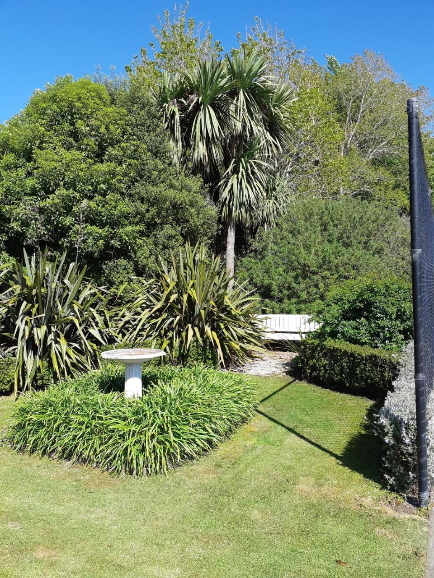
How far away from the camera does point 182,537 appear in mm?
2934

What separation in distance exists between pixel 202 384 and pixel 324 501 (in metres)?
2.12

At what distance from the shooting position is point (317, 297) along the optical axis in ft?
35.3

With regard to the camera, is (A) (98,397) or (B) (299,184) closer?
(A) (98,397)

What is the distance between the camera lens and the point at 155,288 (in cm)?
774

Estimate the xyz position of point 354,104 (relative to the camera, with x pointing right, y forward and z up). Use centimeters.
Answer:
(725, 2259, 973)

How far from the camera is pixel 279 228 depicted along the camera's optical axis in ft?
41.1

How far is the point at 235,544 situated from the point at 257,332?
5.36 m

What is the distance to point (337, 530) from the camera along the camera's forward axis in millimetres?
2967

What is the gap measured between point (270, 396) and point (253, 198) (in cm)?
611

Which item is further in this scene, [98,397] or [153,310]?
[153,310]

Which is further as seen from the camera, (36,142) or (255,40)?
(255,40)

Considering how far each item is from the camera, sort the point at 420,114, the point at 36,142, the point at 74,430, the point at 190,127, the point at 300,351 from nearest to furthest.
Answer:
1. the point at 74,430
2. the point at 300,351
3. the point at 36,142
4. the point at 190,127
5. the point at 420,114

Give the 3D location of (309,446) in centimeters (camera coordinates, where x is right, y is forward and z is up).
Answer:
(95, 442, -162)

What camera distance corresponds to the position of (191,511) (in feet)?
10.8

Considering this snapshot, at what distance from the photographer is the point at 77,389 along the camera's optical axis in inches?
199

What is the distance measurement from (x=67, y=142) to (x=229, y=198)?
13.2 feet

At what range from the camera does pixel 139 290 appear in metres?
7.61

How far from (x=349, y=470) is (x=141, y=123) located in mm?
8847

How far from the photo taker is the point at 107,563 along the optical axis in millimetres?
2662

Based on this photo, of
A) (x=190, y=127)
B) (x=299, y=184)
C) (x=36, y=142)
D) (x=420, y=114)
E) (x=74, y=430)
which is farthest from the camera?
(x=420, y=114)

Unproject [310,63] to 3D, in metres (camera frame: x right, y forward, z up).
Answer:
(4.48, 20.48, 10.78)

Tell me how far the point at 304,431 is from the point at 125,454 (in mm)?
2026
